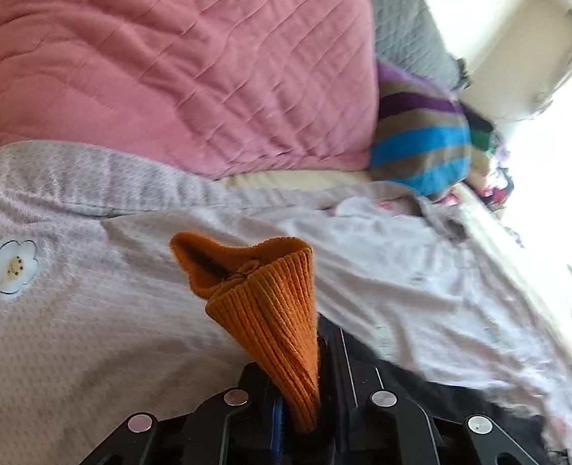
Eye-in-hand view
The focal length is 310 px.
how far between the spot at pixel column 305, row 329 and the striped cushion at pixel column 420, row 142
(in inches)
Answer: They're about 25.6 inches apart.
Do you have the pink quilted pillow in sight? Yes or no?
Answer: Yes
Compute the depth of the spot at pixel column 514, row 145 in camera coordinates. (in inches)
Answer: Maybe 85.4 inches.
